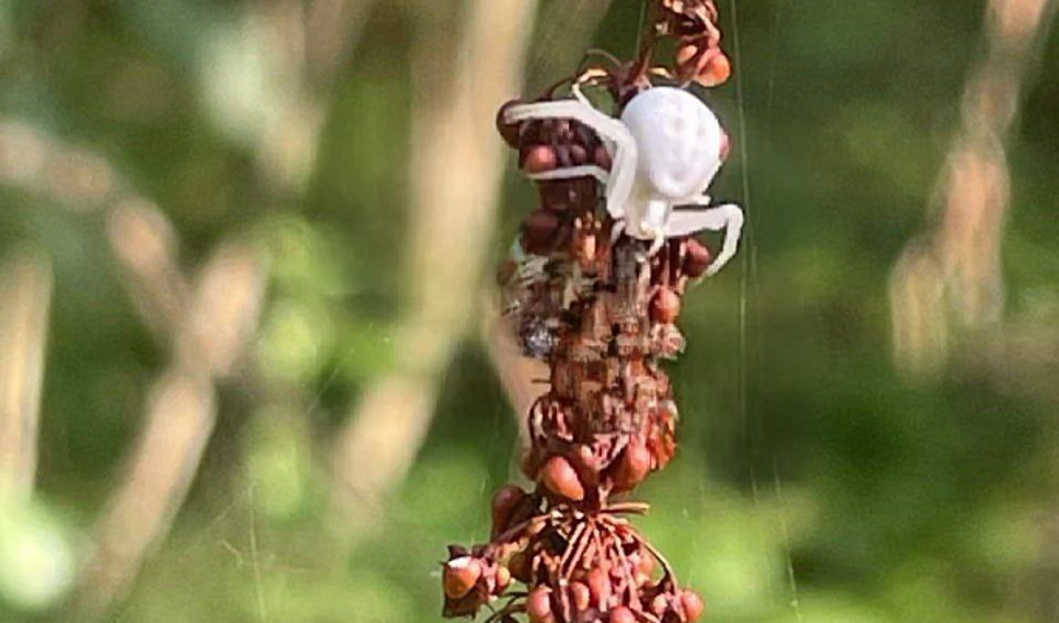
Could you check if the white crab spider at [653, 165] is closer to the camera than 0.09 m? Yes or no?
No
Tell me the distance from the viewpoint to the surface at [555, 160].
Approx. 0.200 m
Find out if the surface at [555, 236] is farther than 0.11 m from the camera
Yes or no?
Yes
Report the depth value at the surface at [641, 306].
Approx. 0.203 m
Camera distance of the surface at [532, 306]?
Approx. 0.207 m
